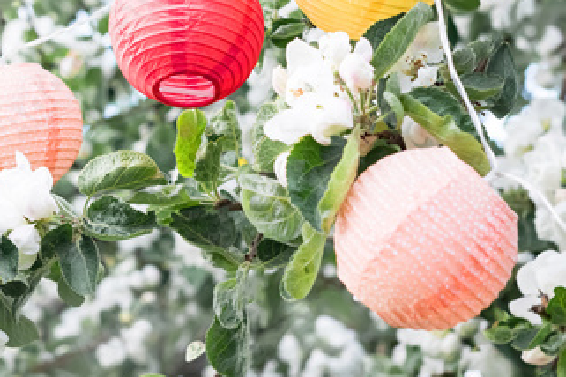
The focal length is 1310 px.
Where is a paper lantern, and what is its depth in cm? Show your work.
Location: (425, 240)
Opposite edges: (357, 182), (494, 298)
Size in the image = √((494 − 357)² + (298 − 182)²) = 180 px
Actual size ≈ 7.3 cm
Depth = focal length × actual size / size in the image = 1310 × 7.3 / 180 = 53.1 cm
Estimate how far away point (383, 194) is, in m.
0.536
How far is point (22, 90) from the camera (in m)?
0.674
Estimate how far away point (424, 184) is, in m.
0.530
